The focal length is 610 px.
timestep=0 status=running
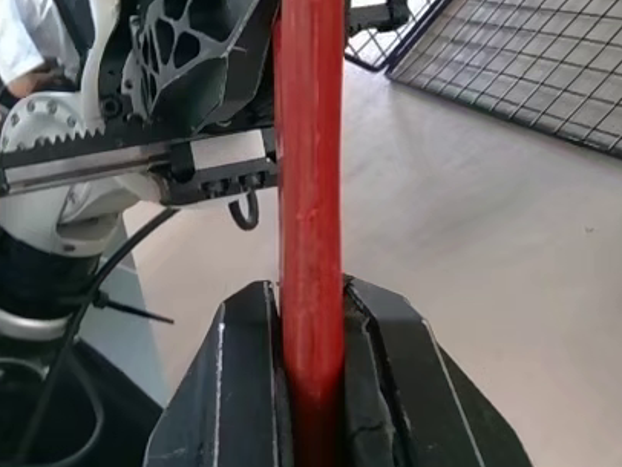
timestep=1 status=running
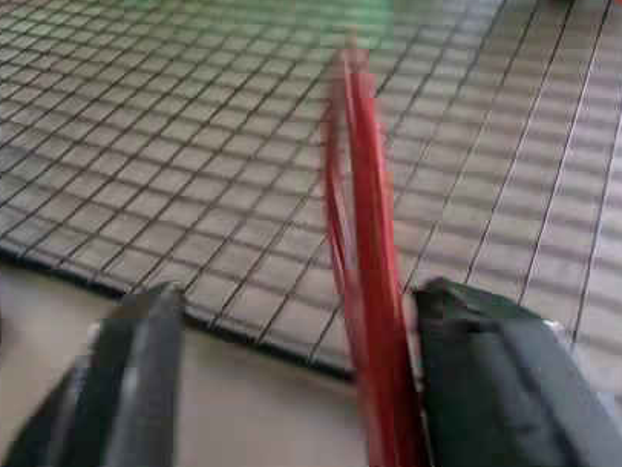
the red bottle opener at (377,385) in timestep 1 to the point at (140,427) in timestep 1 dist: 0.031 m
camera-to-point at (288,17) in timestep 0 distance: 0.069 m
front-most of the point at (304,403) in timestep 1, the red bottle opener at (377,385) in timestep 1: the red bottle opener at (377,385) in timestep 1
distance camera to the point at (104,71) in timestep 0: 0.158 m
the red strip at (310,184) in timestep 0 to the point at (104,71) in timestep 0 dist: 0.113 m
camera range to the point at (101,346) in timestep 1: 0.073 m
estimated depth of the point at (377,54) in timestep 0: 0.360 m
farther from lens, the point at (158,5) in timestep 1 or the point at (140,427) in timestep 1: the point at (158,5) in timestep 1
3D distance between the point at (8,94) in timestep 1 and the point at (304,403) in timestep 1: 0.192 m
